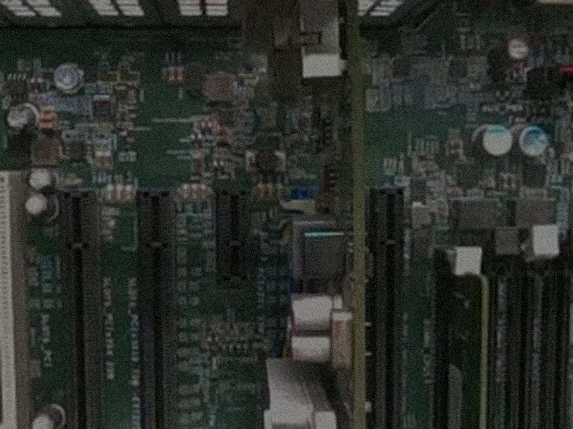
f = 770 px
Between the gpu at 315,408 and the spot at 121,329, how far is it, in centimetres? 9.0
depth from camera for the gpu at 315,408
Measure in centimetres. 13.2
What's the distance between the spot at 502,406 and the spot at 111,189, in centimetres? 12.4
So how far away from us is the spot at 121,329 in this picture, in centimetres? 20.6
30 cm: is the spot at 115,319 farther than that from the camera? No.
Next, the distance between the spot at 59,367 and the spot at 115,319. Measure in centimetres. 2.0
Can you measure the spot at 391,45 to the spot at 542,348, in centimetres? 9.4
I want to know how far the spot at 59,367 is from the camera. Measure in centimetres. 20.5
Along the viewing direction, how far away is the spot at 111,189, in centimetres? 20.5
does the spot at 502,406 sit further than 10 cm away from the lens Yes.
